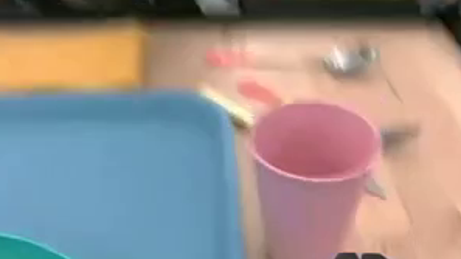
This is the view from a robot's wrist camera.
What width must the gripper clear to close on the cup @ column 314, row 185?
6.9 centimeters
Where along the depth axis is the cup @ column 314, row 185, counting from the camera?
28.3 centimeters
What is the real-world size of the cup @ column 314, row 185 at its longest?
11.4 centimeters
